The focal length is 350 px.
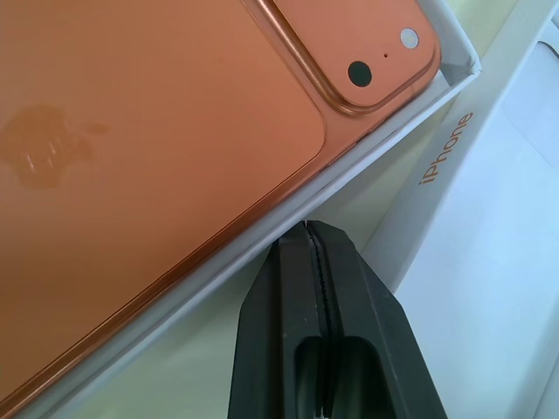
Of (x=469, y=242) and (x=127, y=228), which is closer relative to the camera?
(x=127, y=228)

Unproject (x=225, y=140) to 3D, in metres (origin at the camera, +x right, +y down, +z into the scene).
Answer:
(-0.011, -0.016, 0.079)

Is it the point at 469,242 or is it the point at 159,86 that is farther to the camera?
the point at 469,242

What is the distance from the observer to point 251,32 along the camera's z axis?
82 mm

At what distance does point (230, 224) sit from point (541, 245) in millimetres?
111

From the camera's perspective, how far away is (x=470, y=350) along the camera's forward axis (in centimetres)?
10.8

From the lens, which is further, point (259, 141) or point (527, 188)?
point (527, 188)

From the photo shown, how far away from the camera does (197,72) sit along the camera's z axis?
79 millimetres

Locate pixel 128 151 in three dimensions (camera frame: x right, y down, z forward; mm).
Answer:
(-32, -13, 74)

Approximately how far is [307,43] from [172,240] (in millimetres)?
57

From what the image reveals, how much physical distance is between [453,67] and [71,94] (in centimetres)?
9.9

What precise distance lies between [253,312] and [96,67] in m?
0.061

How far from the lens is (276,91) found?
0.271 feet

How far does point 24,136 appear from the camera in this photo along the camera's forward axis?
0.069m

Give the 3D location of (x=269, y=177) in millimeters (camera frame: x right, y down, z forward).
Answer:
(-1, -7, 81)

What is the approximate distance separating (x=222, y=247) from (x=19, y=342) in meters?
0.044

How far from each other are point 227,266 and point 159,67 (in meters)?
0.047

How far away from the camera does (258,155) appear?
0.081 metres

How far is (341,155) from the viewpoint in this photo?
0.087 metres

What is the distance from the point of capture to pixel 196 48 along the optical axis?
0.259ft

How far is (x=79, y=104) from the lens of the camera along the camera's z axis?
7.2 centimetres
